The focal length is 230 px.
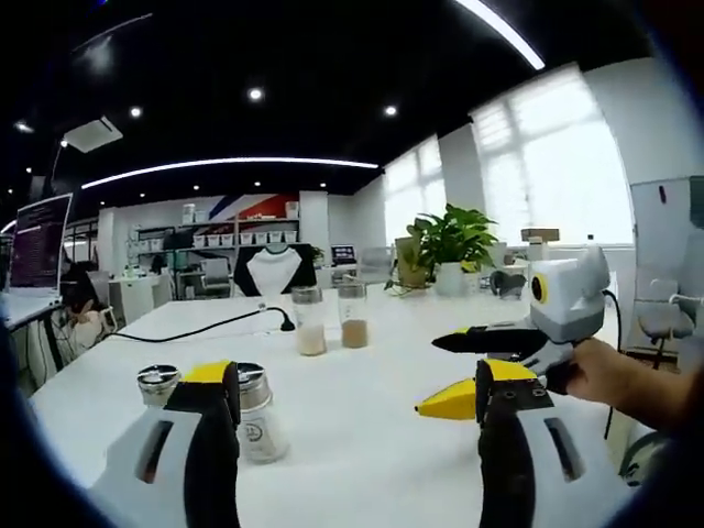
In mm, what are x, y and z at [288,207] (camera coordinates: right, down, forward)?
(-1624, -1272, 5052)

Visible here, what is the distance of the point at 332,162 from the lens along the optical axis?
378.2 centimetres

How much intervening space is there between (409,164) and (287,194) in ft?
10.195

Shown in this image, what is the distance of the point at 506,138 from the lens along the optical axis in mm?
1937

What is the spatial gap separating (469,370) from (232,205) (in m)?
5.722

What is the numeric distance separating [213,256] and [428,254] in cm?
502.4

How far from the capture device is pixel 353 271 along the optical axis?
3.061 m

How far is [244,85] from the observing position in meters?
1.884

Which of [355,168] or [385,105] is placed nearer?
[385,105]

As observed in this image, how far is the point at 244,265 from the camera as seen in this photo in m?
1.202

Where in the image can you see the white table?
(363, 440)

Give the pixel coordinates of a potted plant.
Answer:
[451, 237]

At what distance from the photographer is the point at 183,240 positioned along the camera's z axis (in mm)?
2903

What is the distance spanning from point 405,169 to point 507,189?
208.2 centimetres

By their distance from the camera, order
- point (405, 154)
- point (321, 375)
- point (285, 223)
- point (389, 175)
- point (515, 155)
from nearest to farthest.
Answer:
point (321, 375), point (515, 155), point (405, 154), point (389, 175), point (285, 223)

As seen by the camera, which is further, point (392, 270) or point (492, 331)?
point (392, 270)

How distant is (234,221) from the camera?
4.584m

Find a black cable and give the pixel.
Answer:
[209,325]

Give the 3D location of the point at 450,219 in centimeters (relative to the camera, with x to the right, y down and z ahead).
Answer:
(37.9, -18.0, 90.2)

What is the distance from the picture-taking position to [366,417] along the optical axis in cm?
21.5
